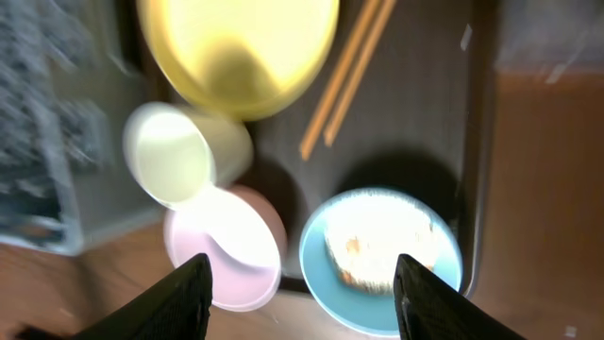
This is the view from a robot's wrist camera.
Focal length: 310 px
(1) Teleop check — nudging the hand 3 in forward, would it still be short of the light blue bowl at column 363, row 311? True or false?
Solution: true
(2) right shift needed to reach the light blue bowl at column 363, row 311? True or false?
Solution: true
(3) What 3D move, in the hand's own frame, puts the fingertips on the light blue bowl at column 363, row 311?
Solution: 2.2 in right, then 6.0 in down, then 4.7 in forward
